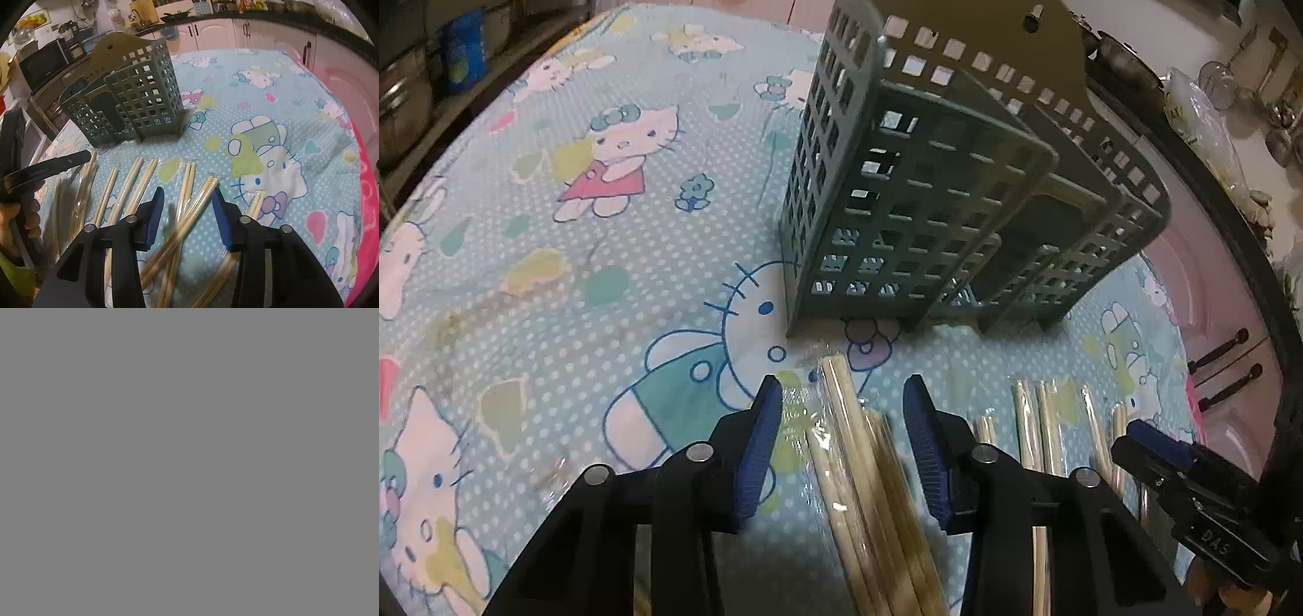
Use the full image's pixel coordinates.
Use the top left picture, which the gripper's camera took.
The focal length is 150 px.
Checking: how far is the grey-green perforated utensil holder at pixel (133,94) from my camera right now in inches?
5.9 in.
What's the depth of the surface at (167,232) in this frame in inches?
4.8 in.
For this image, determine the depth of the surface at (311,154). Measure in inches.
4.9 in.
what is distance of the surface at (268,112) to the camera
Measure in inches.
7.0 in.
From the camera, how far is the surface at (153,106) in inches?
6.4 in.
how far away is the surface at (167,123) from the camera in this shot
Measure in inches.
7.2 in.
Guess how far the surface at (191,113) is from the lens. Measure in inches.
8.4 in.
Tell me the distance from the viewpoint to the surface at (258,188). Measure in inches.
5.0 in.
